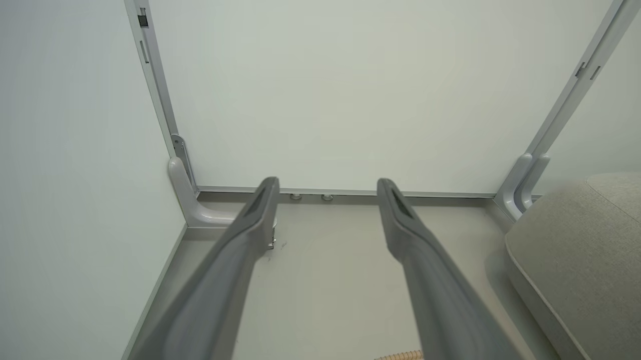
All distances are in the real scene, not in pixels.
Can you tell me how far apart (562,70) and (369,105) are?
18.54 inches

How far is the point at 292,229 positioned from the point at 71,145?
508 millimetres

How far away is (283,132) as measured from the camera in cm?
59.5

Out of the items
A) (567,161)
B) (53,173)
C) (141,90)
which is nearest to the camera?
(53,173)

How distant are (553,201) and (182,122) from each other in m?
0.81

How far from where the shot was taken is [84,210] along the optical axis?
279 mm

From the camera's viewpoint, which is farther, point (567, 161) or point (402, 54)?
point (567, 161)

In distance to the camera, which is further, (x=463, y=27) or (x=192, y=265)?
(x=192, y=265)

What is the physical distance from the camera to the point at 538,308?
1.544 feet

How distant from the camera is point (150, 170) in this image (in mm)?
413

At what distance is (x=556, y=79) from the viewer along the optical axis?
1.854 feet

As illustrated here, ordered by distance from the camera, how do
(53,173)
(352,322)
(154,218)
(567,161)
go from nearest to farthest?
(53,173)
(154,218)
(352,322)
(567,161)

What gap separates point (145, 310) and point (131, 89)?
369 millimetres

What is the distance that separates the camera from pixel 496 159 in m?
0.69

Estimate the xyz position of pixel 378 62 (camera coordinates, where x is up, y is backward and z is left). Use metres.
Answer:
(0.235, -0.516, -0.124)

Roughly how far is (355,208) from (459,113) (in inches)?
15.42

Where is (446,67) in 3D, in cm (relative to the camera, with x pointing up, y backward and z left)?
(23.3, -53.3, -27.9)

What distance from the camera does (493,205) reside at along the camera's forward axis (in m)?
0.84

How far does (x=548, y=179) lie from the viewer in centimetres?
76.2

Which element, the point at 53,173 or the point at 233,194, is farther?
the point at 233,194

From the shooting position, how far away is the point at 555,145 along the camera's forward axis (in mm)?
684

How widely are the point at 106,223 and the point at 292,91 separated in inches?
15.79

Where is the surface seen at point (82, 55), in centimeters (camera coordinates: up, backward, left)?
(13.3, -26.0, 26.8)
